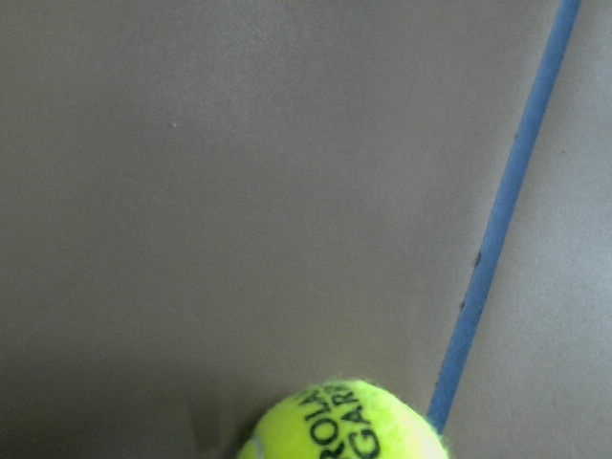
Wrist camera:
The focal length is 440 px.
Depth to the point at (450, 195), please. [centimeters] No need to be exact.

about 18 cm

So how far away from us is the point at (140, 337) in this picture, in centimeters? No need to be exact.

about 15 cm

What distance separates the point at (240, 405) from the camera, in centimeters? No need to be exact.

about 16 cm

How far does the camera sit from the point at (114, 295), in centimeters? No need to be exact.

about 15 cm

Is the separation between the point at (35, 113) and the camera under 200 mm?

yes

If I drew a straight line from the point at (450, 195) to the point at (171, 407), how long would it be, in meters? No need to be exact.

about 0.13 m

